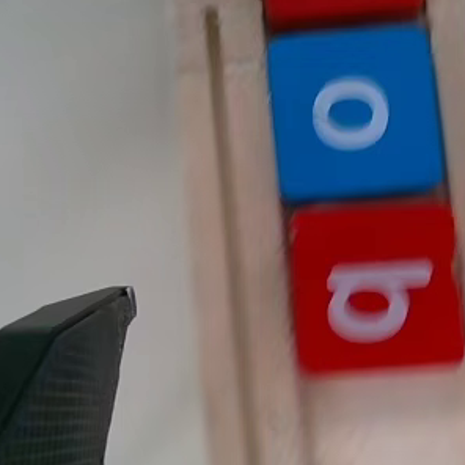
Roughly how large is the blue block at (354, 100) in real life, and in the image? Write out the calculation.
Physical size ≈ 3.3 cm
Edges: (347, 30), (364, 197)
Size in pixels = √((364 - 347)² + (197 - 30)²) = 168 px
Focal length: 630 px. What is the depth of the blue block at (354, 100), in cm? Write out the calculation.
Distance = focal length × physical size / size in pixels = 630 × 3.3 / 168 = 12.4 cm
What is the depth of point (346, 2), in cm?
12.4
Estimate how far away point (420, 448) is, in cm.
12.6
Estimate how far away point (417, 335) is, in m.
0.118
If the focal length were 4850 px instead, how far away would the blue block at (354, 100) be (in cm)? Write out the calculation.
Distance = focal length × physical size / size in pixels = 4850 × 3.3 / 168 = 95.3 cm
